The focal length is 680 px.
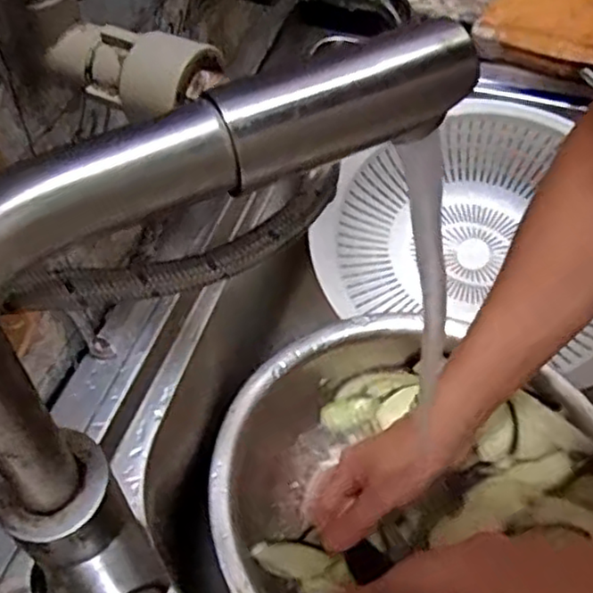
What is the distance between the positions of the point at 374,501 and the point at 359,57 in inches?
13.19

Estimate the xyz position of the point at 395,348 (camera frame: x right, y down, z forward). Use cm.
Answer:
(7.7, 4.2, 55.7)

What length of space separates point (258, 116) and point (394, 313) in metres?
0.405

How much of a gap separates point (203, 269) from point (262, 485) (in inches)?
14.09

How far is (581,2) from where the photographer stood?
0.587 meters

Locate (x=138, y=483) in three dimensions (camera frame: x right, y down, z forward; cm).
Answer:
(-8.8, 10.3, 36.6)

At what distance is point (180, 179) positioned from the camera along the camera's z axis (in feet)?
0.525

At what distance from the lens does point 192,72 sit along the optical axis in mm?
241

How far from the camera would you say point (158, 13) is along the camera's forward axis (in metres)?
0.374

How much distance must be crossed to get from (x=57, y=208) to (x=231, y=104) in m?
0.048

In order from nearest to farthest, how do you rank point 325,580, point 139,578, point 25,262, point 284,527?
1. point 25,262
2. point 139,578
3. point 325,580
4. point 284,527

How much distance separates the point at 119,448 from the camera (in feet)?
1.222

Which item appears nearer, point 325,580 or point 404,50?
point 404,50

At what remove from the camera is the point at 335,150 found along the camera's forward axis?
0.173 meters

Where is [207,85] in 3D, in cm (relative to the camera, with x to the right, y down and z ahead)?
(-3.4, -7.8, 24.7)

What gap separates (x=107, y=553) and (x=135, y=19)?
0.871ft

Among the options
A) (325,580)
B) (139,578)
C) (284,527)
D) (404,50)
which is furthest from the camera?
(284,527)

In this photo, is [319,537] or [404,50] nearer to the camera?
[404,50]

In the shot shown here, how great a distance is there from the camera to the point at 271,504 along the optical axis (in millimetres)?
514

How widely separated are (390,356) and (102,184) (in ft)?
1.405

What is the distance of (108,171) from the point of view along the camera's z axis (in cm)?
15.4

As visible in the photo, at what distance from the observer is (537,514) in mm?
464

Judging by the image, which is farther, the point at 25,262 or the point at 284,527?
the point at 284,527
